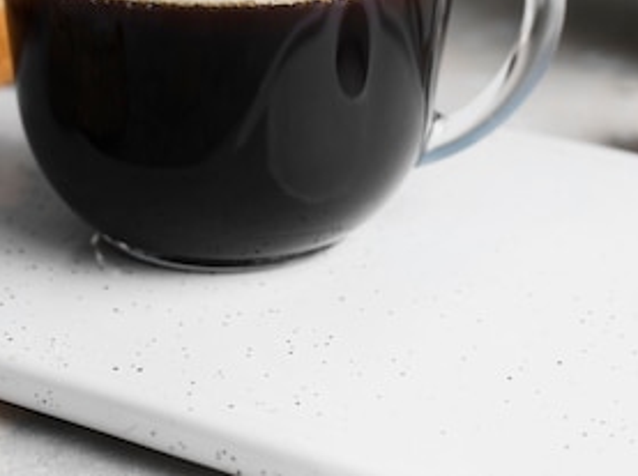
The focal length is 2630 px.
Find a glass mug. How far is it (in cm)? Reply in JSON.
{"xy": [242, 24], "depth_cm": 47.3}
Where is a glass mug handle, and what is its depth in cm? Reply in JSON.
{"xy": [523, 49], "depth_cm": 53.0}
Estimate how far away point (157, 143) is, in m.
0.484
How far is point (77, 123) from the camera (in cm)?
49.2
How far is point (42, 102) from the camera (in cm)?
49.9
